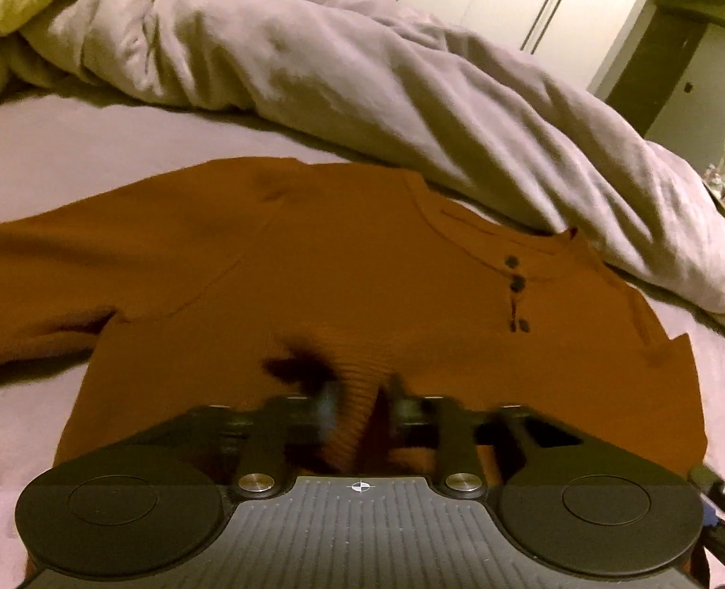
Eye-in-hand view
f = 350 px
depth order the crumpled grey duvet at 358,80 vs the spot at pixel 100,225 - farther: The crumpled grey duvet at 358,80
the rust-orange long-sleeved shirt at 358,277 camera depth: 211mm
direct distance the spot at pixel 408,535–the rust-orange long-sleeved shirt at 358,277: 170mm
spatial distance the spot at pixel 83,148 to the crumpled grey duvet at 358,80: 261mm
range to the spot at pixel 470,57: 330mm
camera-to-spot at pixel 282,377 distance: 146mm
